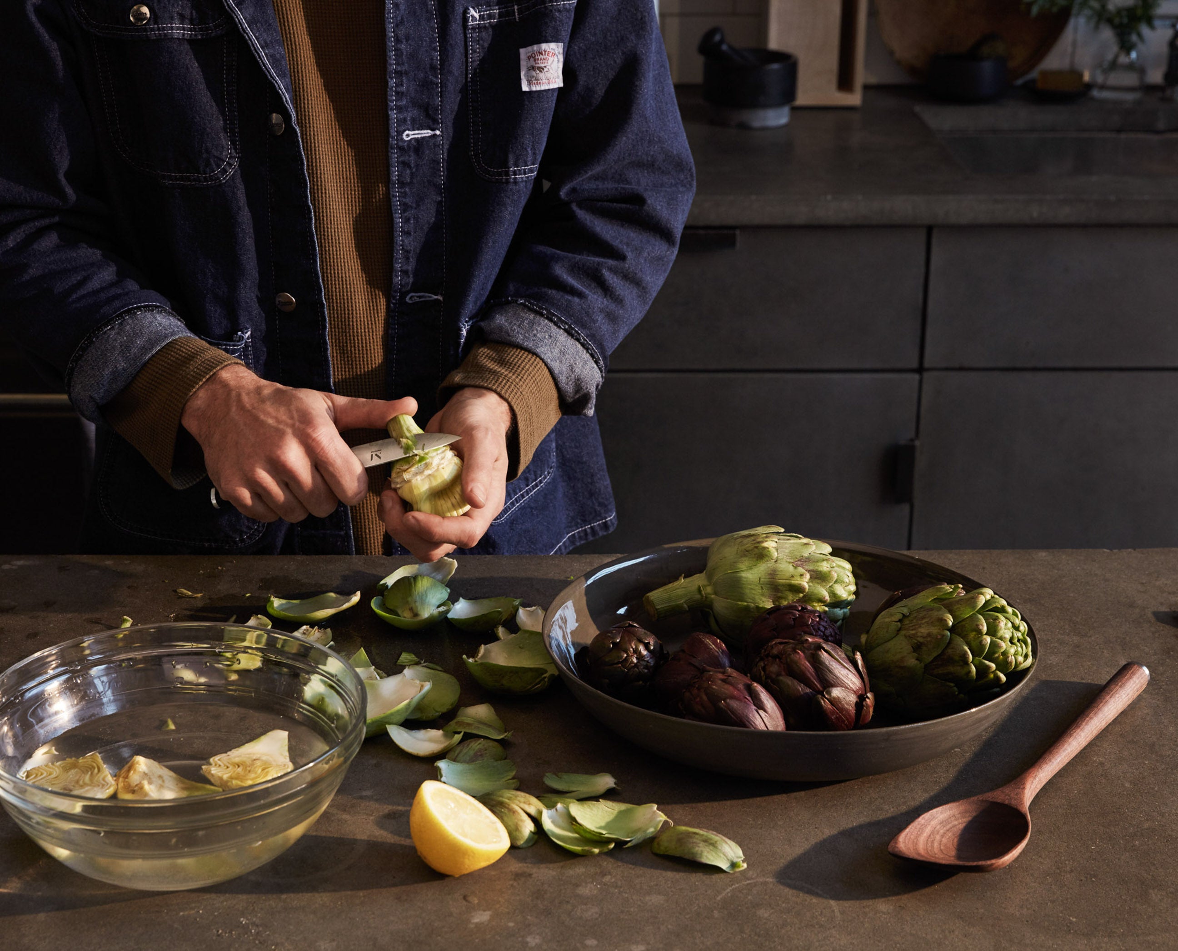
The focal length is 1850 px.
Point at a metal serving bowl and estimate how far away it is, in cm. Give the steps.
Location: (739, 742)
Opposite edges: (544, 633), (997, 718)
Span in the image = √((997 − 544)² + (718 − 633)²) = 461 px
True span ≈ 30.5 cm
Depth = focal length × true span ÷ span in the image = 1850 × 30.5 ÷ 461 = 122.4 cm
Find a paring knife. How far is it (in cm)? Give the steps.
Location: (395, 448)
Opposite edges: (356, 456), (461, 436)
Span in the image = √((461 − 356)² + (456 − 436)²) = 107 px
True span ≈ 8.5 cm
Depth = focal length × true span ÷ span in the image = 1850 × 8.5 ÷ 107 = 147.0 cm
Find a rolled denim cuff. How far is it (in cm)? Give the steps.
Location: (549, 348)
Opposite edges: (492, 304), (597, 389)
Span in the image = √((597 − 492)² + (389 − 304)²) = 135 px
True span ≈ 12.2 cm
Depth = focal length × true span ÷ span in the image = 1850 × 12.2 ÷ 135 = 167.2 cm
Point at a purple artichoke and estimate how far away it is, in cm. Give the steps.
Location: (816, 684)
Opposite edges: (759, 656), (872, 710)
Span in the image = √((872 − 759)² + (710 − 656)²) = 125 px
True span ≈ 8.2 cm
Depth = focal length × true span ÷ span in the image = 1850 × 8.2 ÷ 125 = 121.4 cm
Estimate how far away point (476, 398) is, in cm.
157.9
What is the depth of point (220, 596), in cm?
148.4
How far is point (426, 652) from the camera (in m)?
1.405
